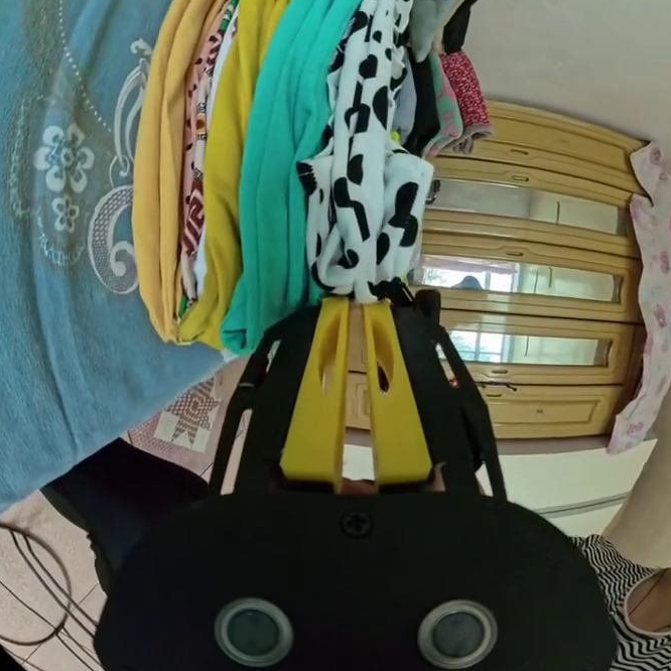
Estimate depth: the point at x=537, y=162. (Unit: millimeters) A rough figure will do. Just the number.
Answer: 1197
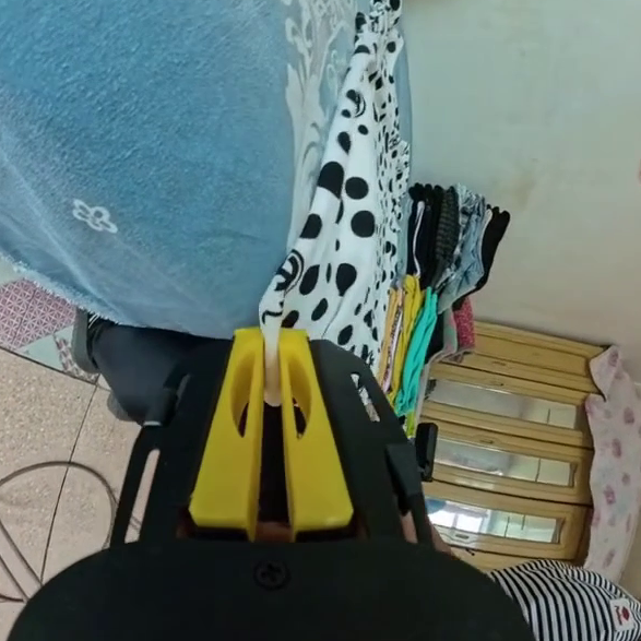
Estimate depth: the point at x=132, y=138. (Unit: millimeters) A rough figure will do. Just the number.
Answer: 103
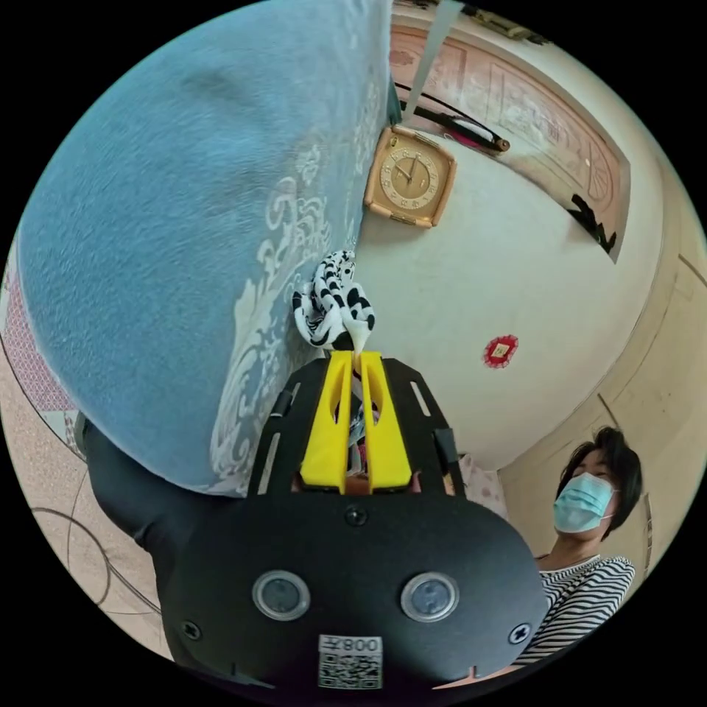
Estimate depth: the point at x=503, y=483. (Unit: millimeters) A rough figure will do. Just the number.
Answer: 2745
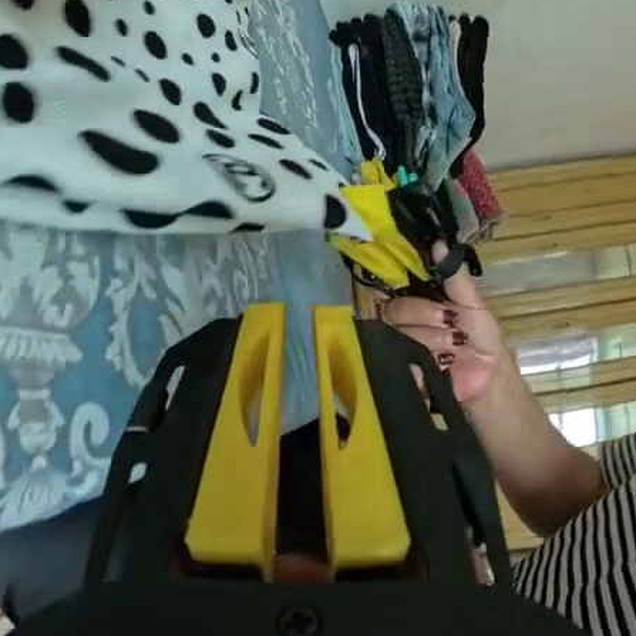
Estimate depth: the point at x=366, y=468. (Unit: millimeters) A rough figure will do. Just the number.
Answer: 76
